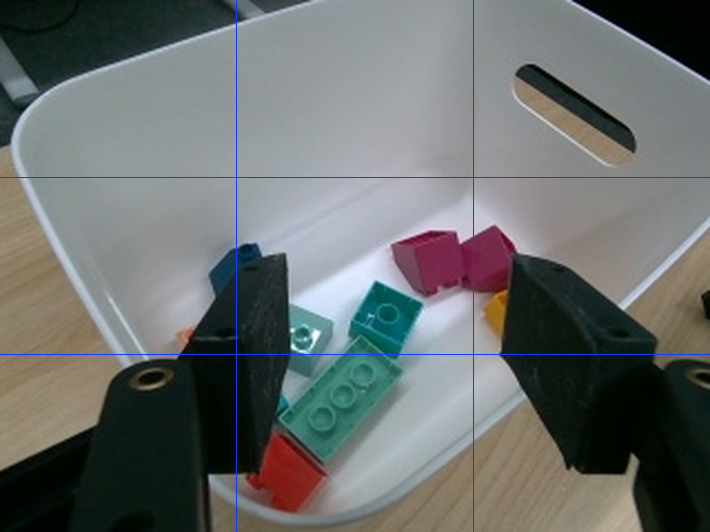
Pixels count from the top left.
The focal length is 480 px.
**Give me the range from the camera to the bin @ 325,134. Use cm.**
28.3

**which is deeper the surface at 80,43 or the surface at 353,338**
surface at 80,43

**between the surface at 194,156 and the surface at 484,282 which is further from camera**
surface at 484,282

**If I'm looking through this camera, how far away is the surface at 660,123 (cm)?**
23.5

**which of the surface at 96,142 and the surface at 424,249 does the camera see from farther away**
surface at 424,249

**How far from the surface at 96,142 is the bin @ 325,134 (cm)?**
13.0

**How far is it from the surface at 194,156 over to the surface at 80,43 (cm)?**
157.6

